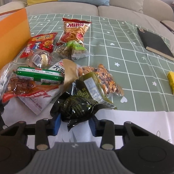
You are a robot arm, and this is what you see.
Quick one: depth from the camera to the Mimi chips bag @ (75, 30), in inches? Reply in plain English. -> The Mimi chips bag @ (75, 30) sits 10.2 inches from the camera.
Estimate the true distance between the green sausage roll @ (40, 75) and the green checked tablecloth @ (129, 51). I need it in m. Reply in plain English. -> The Euclidean distance from the green sausage roll @ (40, 75) to the green checked tablecloth @ (129, 51) measures 0.269 meters.
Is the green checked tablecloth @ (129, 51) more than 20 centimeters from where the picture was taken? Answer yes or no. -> yes
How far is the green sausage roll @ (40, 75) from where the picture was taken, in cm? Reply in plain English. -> The green sausage roll @ (40, 75) lies at roughly 17.2 centimeters from the camera.
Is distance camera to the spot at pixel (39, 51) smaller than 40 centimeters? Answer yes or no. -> yes
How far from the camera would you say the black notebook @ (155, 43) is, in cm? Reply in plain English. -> The black notebook @ (155, 43) lies at roughly 37.6 centimeters from the camera.
